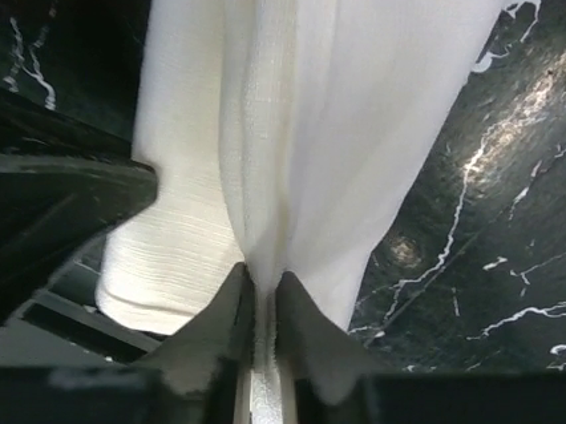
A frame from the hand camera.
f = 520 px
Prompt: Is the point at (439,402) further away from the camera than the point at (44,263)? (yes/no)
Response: No.

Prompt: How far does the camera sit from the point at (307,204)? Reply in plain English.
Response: In this image, the depth of the point at (307,204) is roughly 142 mm.

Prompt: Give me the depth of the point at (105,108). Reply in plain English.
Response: The image puts the point at (105,108) at a depth of 172 mm.

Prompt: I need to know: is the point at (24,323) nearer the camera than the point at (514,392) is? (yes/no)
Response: No.

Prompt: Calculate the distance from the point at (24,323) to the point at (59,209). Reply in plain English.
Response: The Euclidean distance from the point at (24,323) to the point at (59,209) measures 124 mm.

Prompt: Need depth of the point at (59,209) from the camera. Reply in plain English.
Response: The camera is separated from the point at (59,209) by 130 mm.

